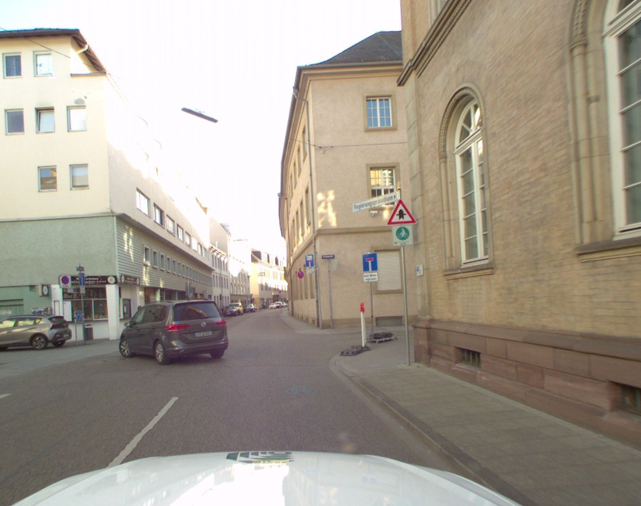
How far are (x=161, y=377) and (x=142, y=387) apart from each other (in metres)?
0.97

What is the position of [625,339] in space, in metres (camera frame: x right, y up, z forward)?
(2.69, -0.80, 4.07)

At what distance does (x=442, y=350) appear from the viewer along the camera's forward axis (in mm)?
7626

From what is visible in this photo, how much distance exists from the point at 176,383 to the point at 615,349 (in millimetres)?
6203

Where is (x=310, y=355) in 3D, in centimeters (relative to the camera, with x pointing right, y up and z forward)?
(-32, -274, 1073)

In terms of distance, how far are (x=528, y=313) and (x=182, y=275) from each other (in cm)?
3266

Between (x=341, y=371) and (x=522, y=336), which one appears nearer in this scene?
(x=522, y=336)

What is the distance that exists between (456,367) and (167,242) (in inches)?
1007

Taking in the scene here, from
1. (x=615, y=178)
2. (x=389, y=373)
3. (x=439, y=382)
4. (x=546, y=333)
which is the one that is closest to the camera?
(x=615, y=178)

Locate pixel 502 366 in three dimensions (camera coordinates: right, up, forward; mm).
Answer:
(2398, -1548, 5792)

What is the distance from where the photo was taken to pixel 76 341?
15.7 m

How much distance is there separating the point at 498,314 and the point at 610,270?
1.90 metres

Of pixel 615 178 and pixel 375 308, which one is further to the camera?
pixel 375 308

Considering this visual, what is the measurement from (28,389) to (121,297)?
1499 centimetres

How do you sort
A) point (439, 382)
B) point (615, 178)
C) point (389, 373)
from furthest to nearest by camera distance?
point (389, 373) → point (439, 382) → point (615, 178)

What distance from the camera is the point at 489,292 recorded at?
6.29 meters

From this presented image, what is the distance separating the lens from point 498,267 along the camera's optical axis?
6071mm

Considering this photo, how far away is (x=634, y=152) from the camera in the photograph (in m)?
4.80

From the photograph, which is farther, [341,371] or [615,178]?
[341,371]

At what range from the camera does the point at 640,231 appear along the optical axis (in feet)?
13.9

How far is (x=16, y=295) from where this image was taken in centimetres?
1812

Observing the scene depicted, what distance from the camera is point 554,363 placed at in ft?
15.9

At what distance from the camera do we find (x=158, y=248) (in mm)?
27008
